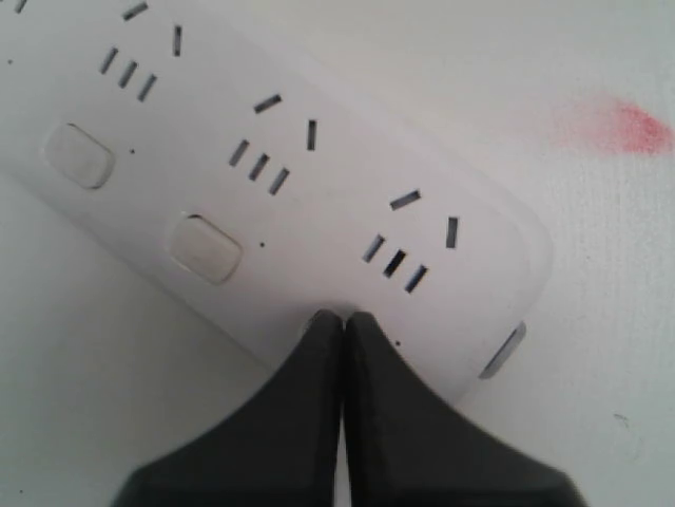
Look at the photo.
direct distance point (587, 383)–the strip seen at (317, 202) (centimeters): 8.7
viewer distance to point (245, 387) (centimeters): 15.5
less depth (point (71, 437) vs the strip seen at (317, 202)): strip seen at (317, 202)
point (34, 133) compared to point (124, 416), nearer: point (34, 133)
greater camera distance (point (44, 319), point (587, 383)): point (44, 319)
